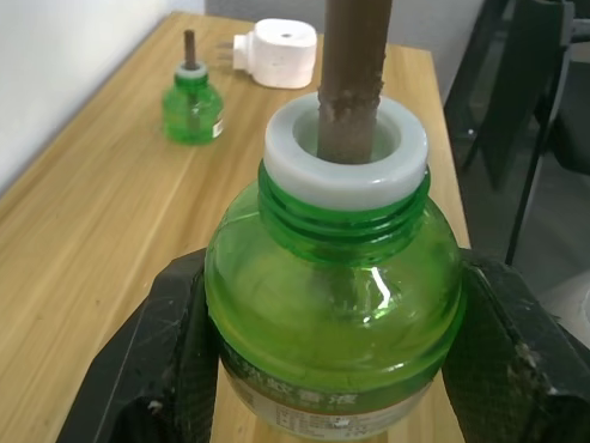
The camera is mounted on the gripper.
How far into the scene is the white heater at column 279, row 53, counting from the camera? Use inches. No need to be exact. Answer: 16in
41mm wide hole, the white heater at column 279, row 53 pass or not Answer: no
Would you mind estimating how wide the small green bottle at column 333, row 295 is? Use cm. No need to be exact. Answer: 4cm
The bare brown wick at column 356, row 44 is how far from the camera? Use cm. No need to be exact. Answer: 6cm
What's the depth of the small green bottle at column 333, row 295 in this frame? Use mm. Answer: 66mm
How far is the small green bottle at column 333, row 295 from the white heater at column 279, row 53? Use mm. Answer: 367mm
